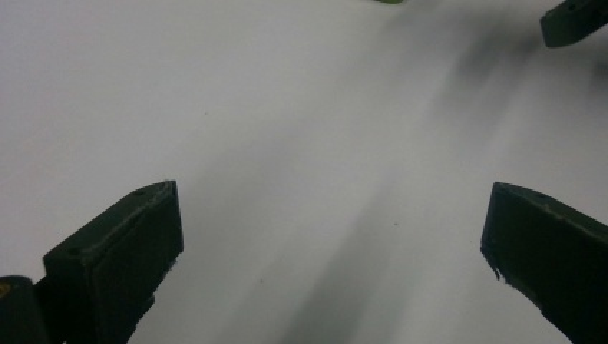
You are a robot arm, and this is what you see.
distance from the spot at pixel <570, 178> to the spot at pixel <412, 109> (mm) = 103
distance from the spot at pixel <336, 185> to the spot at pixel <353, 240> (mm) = 31
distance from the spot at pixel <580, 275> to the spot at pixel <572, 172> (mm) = 169
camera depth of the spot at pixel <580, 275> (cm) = 6
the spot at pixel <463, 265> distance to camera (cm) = 15
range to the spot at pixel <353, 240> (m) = 0.15
